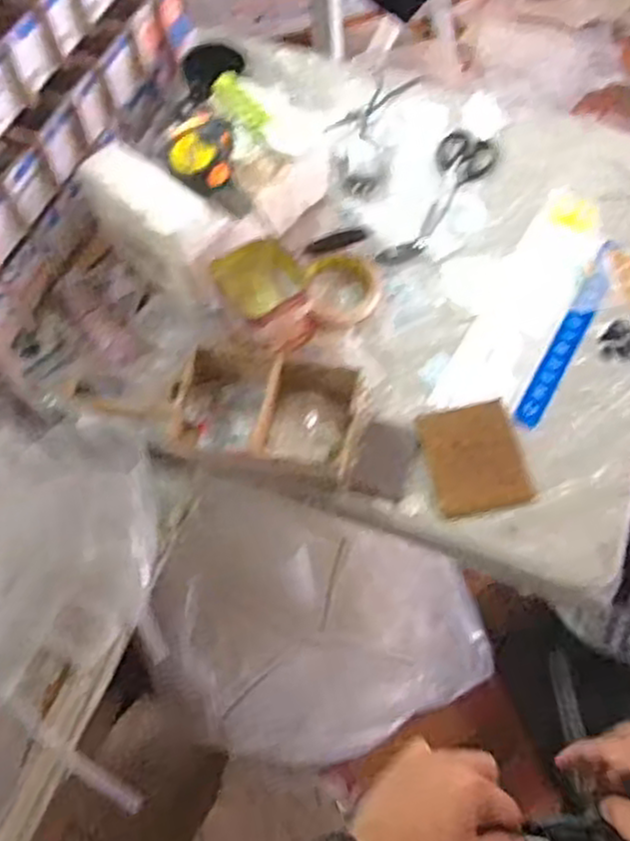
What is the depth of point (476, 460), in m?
0.766
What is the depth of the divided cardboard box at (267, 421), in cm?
76.3
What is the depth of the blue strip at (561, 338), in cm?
84.3
